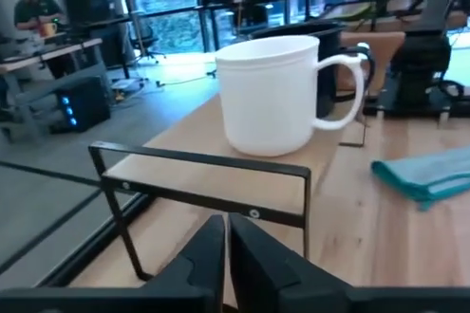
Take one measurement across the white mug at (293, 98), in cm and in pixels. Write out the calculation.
Actual size ≈ 10.1 cm
Edges: (285, 36), (300, 148)
Size in pixels = √((300 - 285)² + (148 - 36)²) = 113 px
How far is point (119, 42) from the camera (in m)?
4.36
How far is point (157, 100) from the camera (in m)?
4.04
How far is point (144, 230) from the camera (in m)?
0.46
